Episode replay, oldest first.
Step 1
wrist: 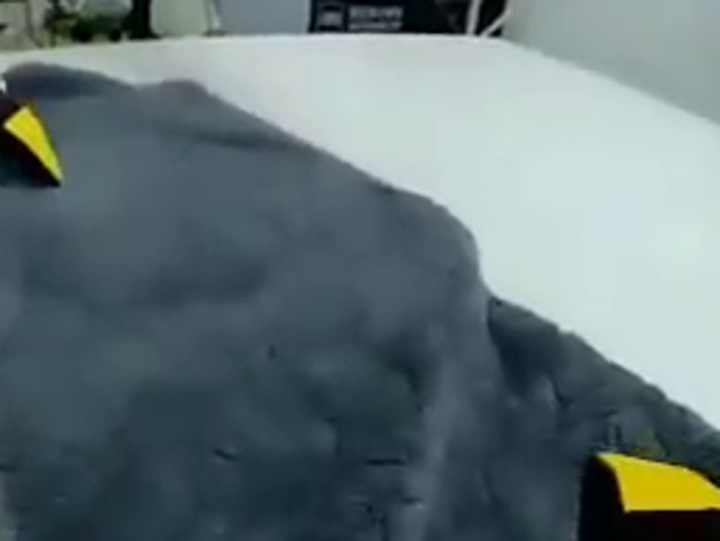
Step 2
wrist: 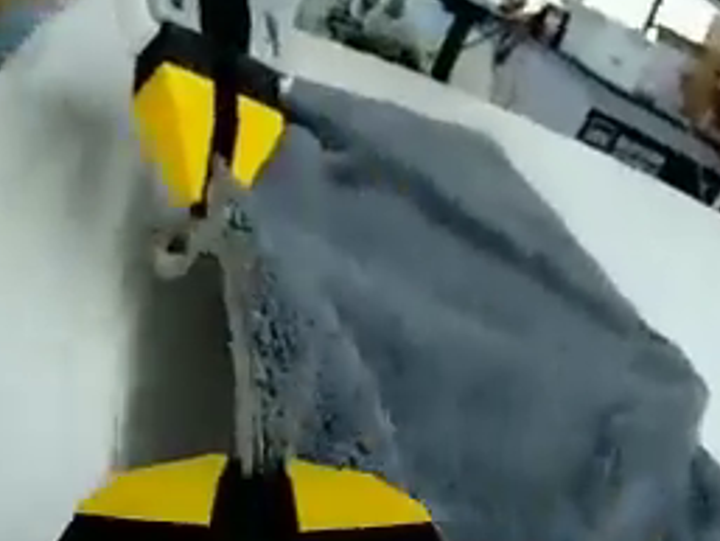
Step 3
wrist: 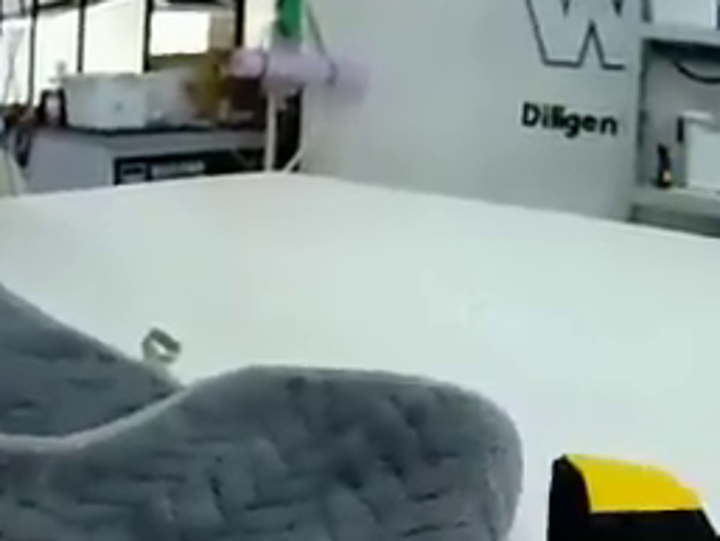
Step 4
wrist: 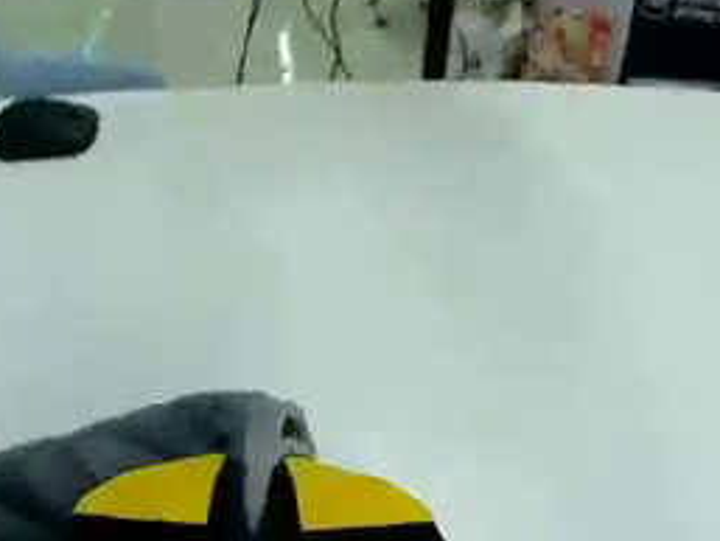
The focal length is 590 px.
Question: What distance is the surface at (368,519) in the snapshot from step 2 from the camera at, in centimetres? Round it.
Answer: 9 centimeters

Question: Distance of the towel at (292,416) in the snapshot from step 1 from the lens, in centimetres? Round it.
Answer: 21 centimeters

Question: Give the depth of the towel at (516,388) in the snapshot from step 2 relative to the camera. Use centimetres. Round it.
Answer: 25 centimeters

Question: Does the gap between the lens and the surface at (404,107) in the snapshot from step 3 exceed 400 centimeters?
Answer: no

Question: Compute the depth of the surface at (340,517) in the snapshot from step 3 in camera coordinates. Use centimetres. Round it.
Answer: 17 centimeters

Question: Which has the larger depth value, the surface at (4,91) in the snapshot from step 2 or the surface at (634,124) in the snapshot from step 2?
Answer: the surface at (634,124) in the snapshot from step 2

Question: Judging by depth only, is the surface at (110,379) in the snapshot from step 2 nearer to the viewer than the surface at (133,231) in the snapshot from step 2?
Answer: yes

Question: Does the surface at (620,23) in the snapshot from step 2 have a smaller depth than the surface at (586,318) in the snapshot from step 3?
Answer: no

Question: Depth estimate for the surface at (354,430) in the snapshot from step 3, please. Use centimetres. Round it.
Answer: 21 centimeters

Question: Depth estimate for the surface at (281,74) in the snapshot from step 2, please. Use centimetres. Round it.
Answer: 24 centimeters

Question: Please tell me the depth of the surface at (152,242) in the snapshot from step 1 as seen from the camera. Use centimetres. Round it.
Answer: 29 centimeters

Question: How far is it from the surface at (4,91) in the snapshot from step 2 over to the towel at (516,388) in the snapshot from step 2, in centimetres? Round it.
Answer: 32 centimeters

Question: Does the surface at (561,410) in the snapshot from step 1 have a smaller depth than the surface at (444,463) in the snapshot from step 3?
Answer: no

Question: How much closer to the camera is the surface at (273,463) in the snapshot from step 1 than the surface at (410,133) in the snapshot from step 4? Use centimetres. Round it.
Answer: 28 centimeters

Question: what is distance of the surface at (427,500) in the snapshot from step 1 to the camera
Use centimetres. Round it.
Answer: 19 centimeters

